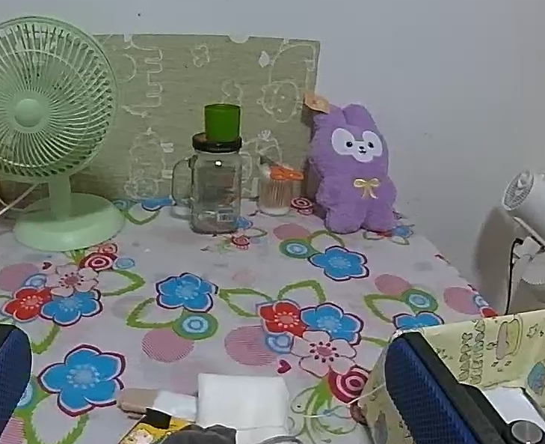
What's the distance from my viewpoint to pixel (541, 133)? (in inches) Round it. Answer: roughly 36in
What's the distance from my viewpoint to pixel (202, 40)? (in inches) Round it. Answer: roughly 28in
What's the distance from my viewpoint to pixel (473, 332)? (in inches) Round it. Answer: roughly 14in
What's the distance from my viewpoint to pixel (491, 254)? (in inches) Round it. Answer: roughly 41in
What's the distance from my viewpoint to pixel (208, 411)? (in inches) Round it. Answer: roughly 13in
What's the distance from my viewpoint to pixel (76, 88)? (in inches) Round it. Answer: roughly 19in
